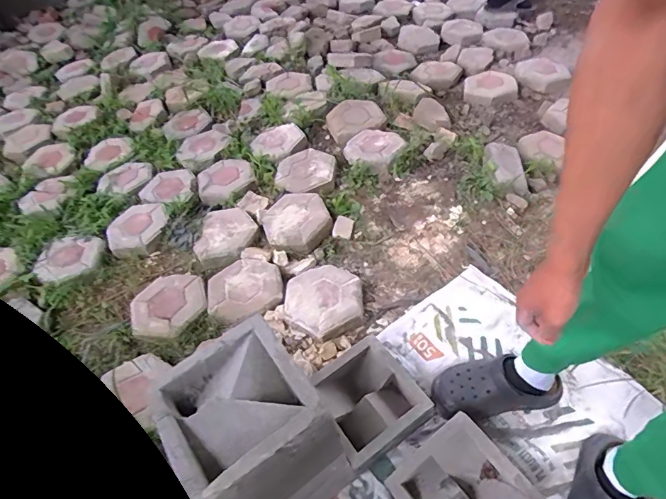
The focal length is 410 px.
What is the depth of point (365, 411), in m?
0.831
